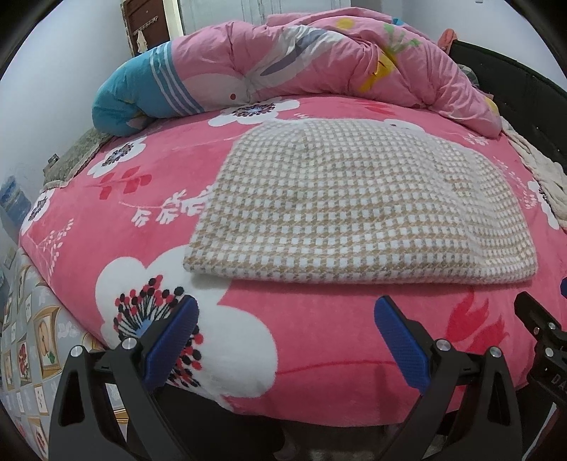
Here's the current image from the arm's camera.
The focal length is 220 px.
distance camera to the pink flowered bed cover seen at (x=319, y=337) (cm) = 17.1
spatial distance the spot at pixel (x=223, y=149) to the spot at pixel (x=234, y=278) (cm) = 28.3
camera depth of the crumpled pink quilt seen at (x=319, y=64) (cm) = 48.8
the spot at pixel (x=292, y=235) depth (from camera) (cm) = 21.4
